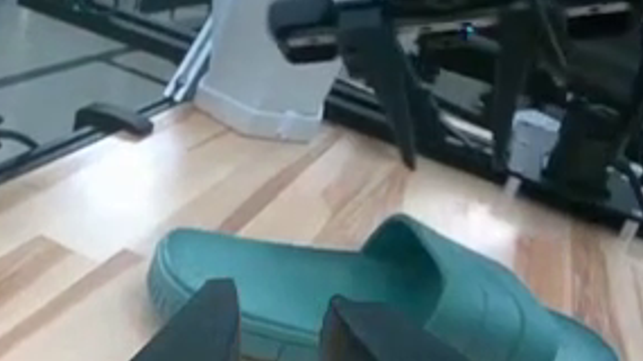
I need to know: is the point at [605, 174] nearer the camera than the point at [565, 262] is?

No.

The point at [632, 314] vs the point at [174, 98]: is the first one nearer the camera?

Yes.

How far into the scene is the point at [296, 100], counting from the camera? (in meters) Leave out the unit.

0.67

